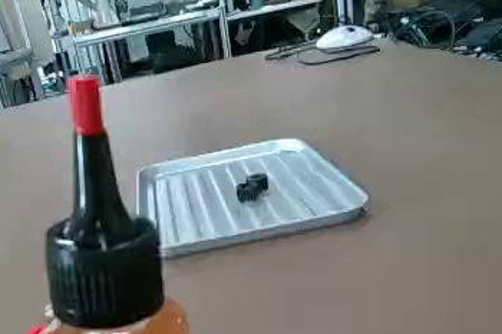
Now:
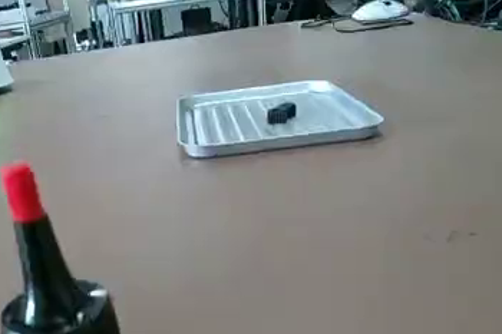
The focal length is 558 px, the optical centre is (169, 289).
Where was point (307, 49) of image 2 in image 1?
[273, 87]
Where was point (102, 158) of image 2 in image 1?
hidden
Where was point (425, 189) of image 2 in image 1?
[430, 305]
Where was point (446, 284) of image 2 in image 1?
out of view
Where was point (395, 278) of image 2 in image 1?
out of view
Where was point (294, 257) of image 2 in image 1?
out of view
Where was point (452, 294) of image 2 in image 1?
out of view
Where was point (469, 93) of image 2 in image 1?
[456, 147]
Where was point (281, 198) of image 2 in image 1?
[260, 326]
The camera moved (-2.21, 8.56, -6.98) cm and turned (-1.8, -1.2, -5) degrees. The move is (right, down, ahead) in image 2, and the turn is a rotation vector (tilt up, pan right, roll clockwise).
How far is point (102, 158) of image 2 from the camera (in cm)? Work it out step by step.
Match in image 1: hidden, so can't triangulate
Depth by eye ≈ 58.2 cm
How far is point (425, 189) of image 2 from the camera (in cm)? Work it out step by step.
Match in image 1: (430, 305)
Lens distortion: small
Corrected for the turn = (430, 305) rotated by (1.8, 1.2, 5) degrees = (442, 311)
Parallax in y = 311 − 189 = 122 px
Pixels from centre = 311 − 289 = 22 px
Depth = (focal length × move down − pixels from centre × move ahead) / parallax = (558 × 8.56 − 22 × (-6.98)) / 122 = (4776.48 − (-153.56)) / 122 = 4930.04 / 122 = 40.4 cm
